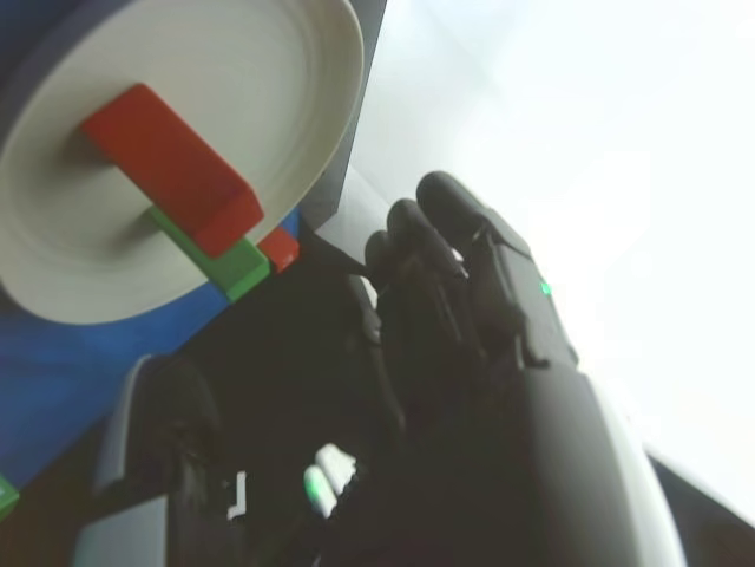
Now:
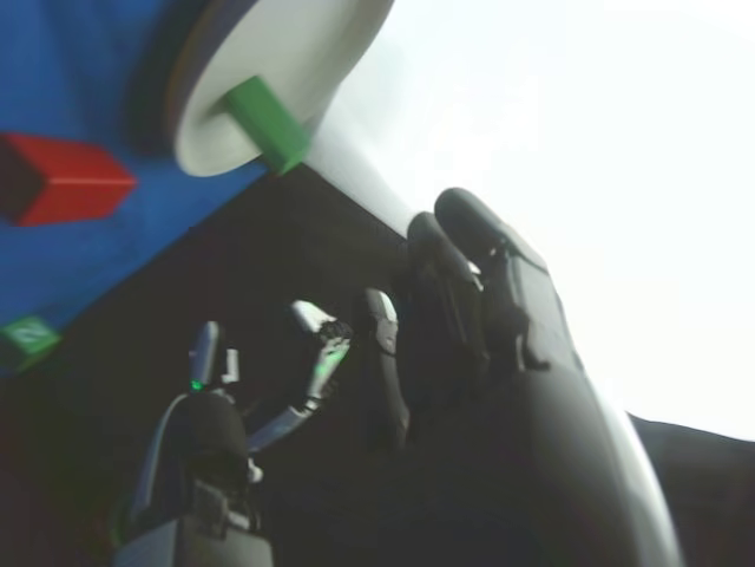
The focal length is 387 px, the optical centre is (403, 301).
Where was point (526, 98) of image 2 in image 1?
[574, 158]
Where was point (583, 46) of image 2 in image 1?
[648, 85]
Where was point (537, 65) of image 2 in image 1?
[584, 116]
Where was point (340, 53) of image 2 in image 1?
[311, 140]
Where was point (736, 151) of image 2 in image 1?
out of view
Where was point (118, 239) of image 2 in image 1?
[65, 379]
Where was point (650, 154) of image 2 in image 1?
out of view
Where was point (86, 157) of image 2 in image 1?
out of view
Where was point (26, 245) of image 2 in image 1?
out of view
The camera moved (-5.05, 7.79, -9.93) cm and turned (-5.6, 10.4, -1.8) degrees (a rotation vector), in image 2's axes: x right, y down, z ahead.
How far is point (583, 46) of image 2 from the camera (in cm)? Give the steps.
Same point in image 1: (648, 85)
Lens distortion: small
Corrected for the turn = (648, 85) rotated by (5.6, -10.4, 1.8) degrees = (576, 63)
Shift in y = 63 - 46 = 17 px
Pixels from centre = 63 - 301 = -238 px
Depth = (focal length * move down - pixels from centre * move ahead) / shift = (387 * 7.79 - (-238) * (-9.93)) / 17 = (3014.73 - 2363.34) / 17 = 651.39 / 17 = 38.3 cm
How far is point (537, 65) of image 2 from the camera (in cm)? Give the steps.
Same point in image 1: (584, 116)
Lens distortion: small
Corrected for the turn = (584, 116) rotated by (5.6, -10.4, 1.8) degrees = (517, 86)
Shift in y = 86 - 65 = 21 px
Pixels from centre = 86 - 301 = -215 px
Depth = (focal length * move down - pixels from centre * move ahead) / shift = (387 * 7.79 - (-215) * (-9.93)) / 21 = (3014.73 - 2134.95) / 21 = 879.78 / 21 = 41.9 cm
